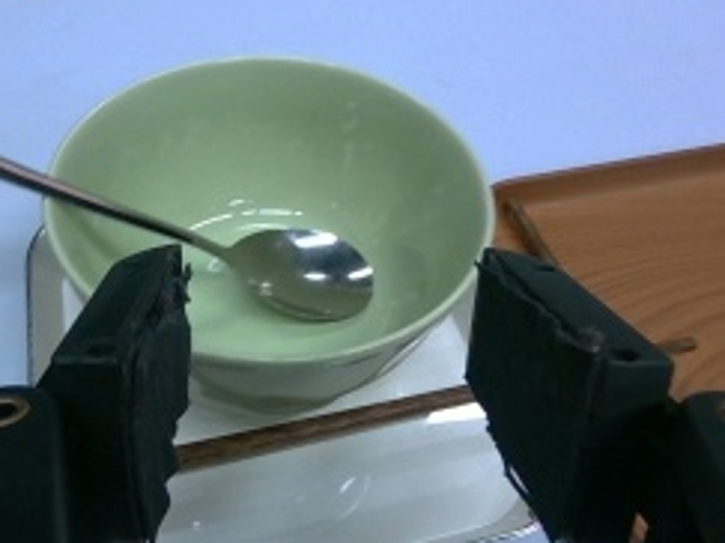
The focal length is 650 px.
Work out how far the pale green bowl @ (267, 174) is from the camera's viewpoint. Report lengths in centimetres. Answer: 22.9 centimetres
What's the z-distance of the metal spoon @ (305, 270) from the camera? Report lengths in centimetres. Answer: 20.9 centimetres
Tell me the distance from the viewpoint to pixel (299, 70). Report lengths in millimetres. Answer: 214 millimetres
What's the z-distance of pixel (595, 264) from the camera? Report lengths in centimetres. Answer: 26.2 centimetres
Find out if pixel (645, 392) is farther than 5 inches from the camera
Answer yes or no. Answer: No
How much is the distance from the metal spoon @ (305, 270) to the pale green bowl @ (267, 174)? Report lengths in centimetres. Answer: 4.3 centimetres
